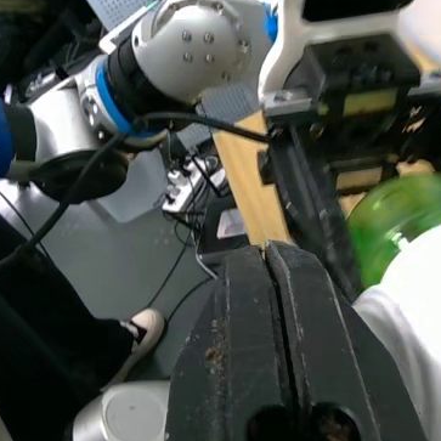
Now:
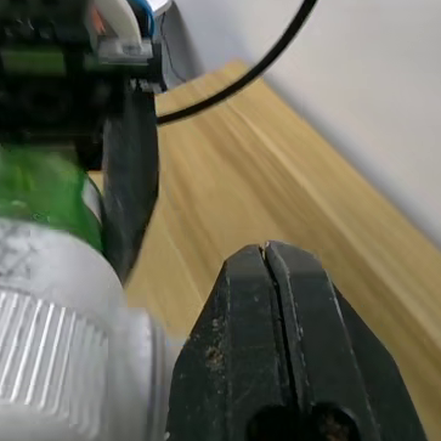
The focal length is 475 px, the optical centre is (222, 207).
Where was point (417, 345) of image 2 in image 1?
out of view
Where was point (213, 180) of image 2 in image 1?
hidden
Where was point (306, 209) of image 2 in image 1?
out of view
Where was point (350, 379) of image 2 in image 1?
on the gripper
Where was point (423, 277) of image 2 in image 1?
out of view
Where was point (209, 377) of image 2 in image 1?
on the gripper
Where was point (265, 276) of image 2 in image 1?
on the gripper
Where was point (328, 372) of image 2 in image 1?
on the gripper
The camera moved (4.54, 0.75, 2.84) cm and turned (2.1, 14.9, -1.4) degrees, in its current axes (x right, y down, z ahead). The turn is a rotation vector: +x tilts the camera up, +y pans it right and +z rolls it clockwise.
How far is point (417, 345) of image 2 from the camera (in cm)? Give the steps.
Match in image 1: out of view, so can't triangulate
Depth ≈ 36.2 cm
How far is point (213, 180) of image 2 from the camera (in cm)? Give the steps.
Match in image 1: hidden, so can't triangulate
Depth ≈ 53.8 cm
